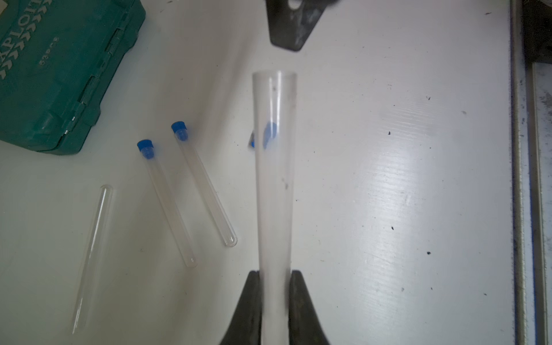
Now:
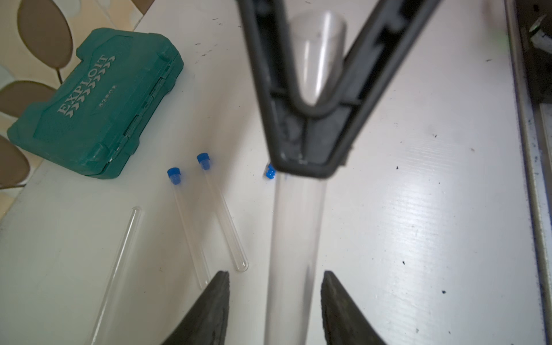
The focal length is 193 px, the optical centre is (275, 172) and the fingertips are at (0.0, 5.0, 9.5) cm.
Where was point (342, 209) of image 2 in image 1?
[332, 178]
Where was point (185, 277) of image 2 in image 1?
[168, 256]
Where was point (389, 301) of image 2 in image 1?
[378, 265]
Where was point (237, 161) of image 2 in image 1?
[218, 130]
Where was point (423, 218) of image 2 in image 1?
[413, 184]
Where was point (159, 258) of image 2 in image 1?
[138, 239]
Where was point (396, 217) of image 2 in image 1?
[387, 184]
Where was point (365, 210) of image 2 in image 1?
[356, 178]
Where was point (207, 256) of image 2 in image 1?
[191, 234]
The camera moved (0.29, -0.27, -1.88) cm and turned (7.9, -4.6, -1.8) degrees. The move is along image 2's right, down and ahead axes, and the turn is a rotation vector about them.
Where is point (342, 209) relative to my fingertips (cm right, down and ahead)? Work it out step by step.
Match in image 1: (332, 178)
Lens distortion: small
Without the rotation = (332, 178) rotated by (-7.9, 4.6, 1.8) degrees = (350, 208)
Disparity in x = 350 − 342 = 8 px, too small to triangulate
Depth by eye ≈ 23.4 cm
Right of the camera ≈ 8.1 cm
Down from the camera ≈ 4.3 cm
Offset = (right, down, depth) − fingertips = (8.1, 4.3, 23.4) − (0.0, 5.0, 9.5) = (8.1, -0.7, 13.9) cm
If I closed now, would that point be between the fingertips? no
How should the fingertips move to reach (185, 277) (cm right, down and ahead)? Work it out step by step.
Match in image 1: (168, 256)
Lens distortion: small
Without the rotation = (168, 256) rotated by (-7.9, 4.6, 1.8) degrees = (178, 282)
Disparity in x = 178 − 185 = -7 px, too small to triangulate
Depth by eye ≈ 23.5 cm
Right of the camera ≈ -11.0 cm
Down from the camera ≈ 12.1 cm
Offset = (right, down, depth) − fingertips = (-11.0, 12.1, 23.5) − (0.0, 5.0, 9.5) = (-11.0, 7.1, 14.0) cm
If I closed now, would that point be between the fingertips? no
